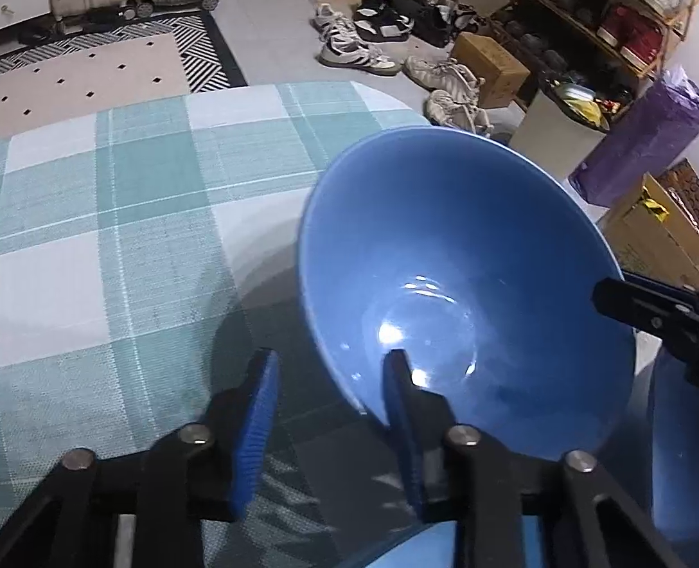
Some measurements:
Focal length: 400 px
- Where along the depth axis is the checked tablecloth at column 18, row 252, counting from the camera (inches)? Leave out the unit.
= 8.0
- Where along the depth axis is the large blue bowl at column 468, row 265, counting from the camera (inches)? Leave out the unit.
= 9.2
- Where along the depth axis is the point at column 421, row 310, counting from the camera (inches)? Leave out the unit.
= 9.0
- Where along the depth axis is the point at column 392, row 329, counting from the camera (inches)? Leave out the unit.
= 8.5
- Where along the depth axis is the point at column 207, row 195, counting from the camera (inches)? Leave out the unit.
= 10.5
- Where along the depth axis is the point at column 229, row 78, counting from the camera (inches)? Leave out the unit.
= 43.3
